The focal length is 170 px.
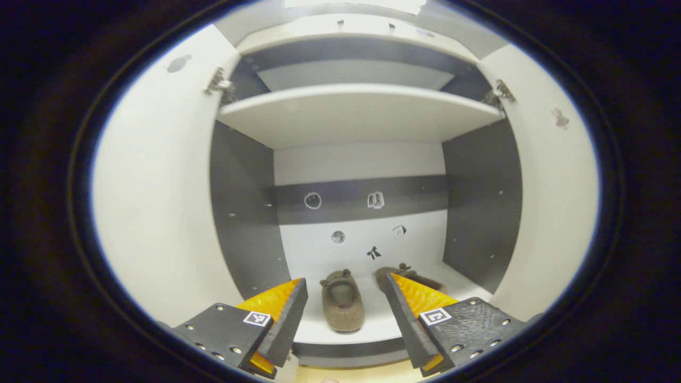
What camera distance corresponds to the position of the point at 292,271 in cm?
42.4

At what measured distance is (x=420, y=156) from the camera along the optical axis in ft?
1.416

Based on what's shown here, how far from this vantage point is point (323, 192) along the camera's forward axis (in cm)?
42.1

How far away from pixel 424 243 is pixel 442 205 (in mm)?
141

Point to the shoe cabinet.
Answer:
(362,115)

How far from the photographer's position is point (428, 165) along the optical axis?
43.4 centimetres

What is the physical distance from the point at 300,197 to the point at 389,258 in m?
0.311

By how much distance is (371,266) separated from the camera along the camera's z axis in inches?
17.02

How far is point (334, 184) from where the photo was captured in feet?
1.386

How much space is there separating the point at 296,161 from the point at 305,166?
0.028 m

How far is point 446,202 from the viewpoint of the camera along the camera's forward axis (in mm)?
436

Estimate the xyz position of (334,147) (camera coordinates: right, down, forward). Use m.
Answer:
(-0.019, -0.134, 0.418)

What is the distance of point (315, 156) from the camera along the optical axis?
417 mm

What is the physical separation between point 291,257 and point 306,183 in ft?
0.772

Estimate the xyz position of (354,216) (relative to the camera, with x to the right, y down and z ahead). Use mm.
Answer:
(31, 64, 427)
